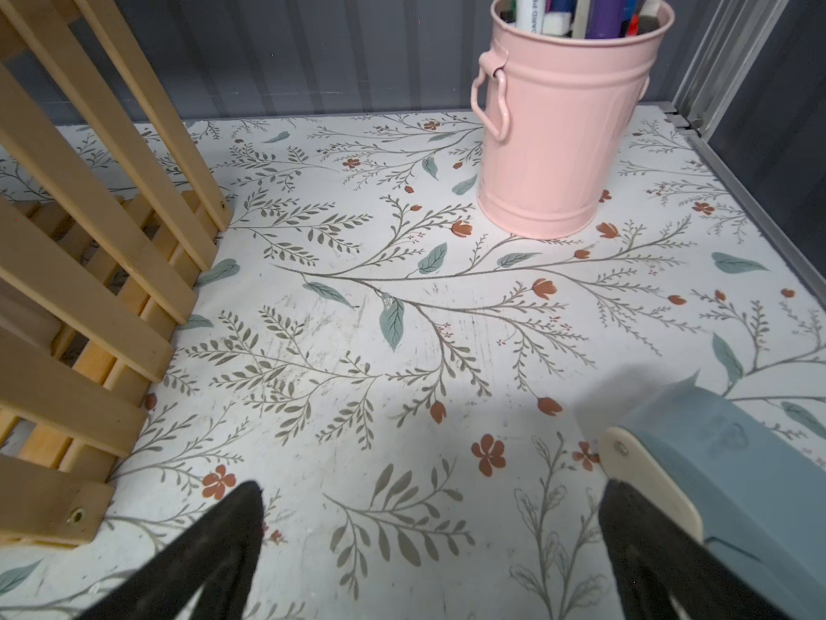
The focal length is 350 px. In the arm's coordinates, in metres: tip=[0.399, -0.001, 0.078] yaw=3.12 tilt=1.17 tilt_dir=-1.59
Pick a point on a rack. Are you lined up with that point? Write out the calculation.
Rack: at (63, 269)
Going straight down, the gripper lands at: (442, 546)
Gap right in the picture ≈ -0.158 m
Gap up in the picture ≈ 0.080 m
Picture right, in the arm's axes = (cos(yaw), sin(yaw)) = (cos(3.12), sin(3.12)) = (-1.000, 0.022)
Picture up, in the arm's axes = (-sin(yaw), cos(yaw)) = (-0.022, -1.000)
Move = gap right × picture right + gap up × picture up = -0.158 × (-1.000, 0.022) + 0.080 × (-0.022, -1.000) = (0.156, -0.083) m
New position = tip + move = (0.399, -0.001) + (0.156, -0.083) = (0.555, -0.084) m
Length of the move = √(0.156² + (-0.083)²) = 0.177 m
Lined up (within 0.02 m)? 0.177 ≥ 0.02, so no
